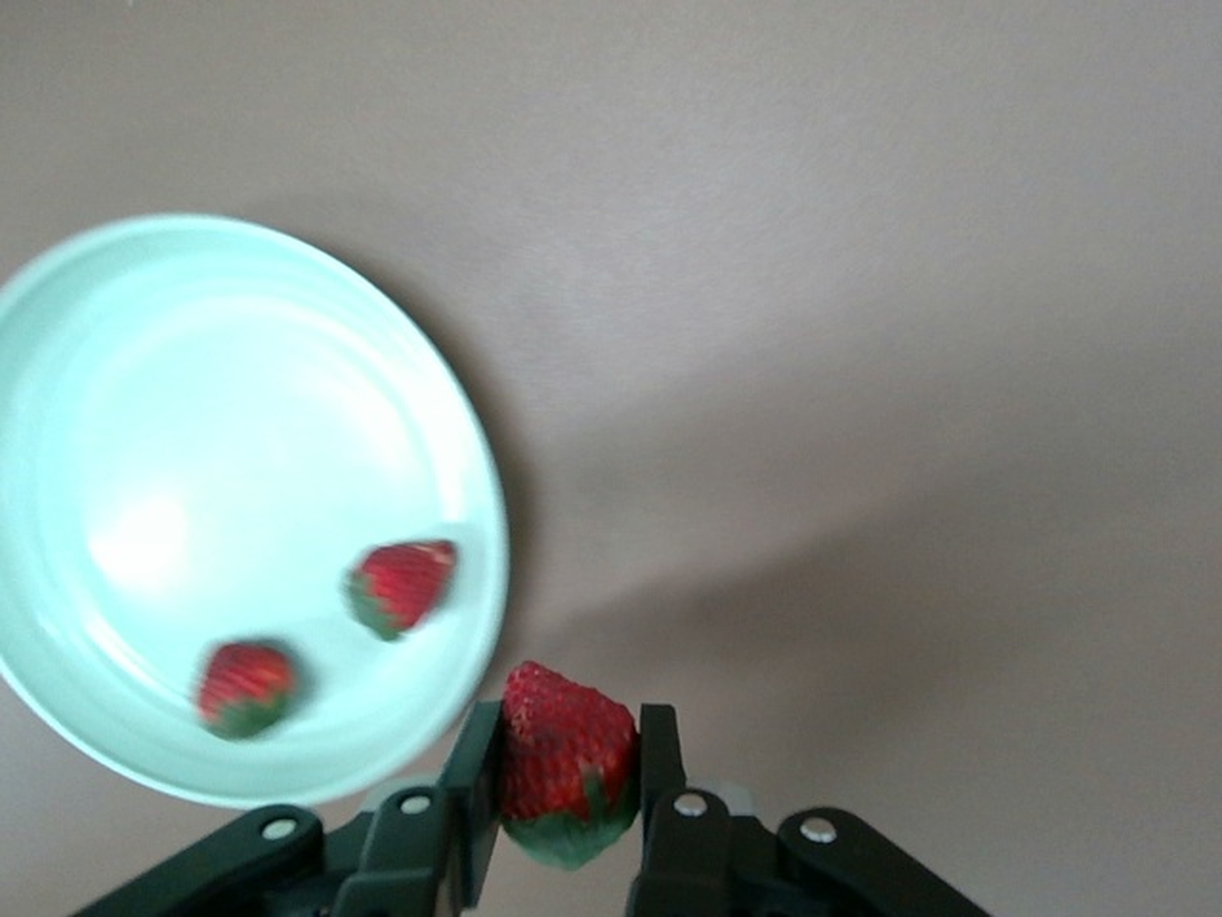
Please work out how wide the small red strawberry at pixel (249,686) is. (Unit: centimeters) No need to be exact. ~3 cm
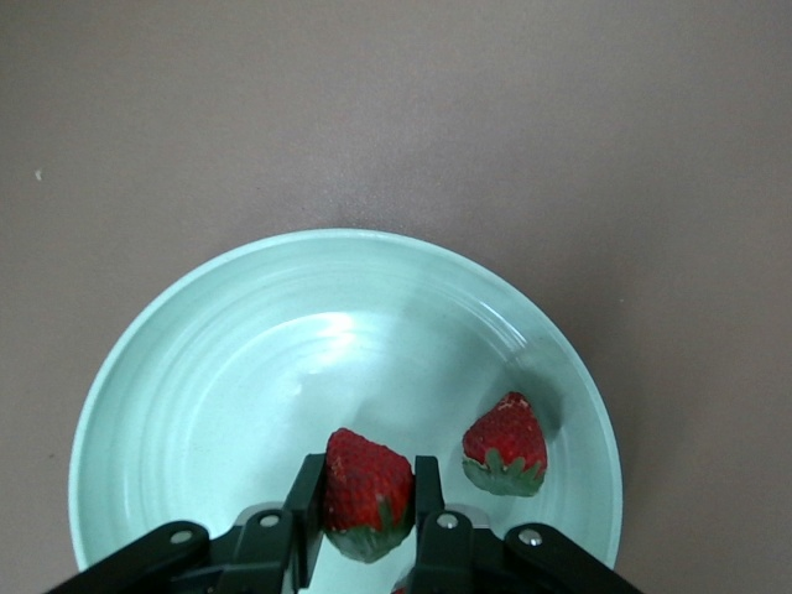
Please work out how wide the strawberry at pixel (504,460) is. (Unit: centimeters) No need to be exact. ~3 cm
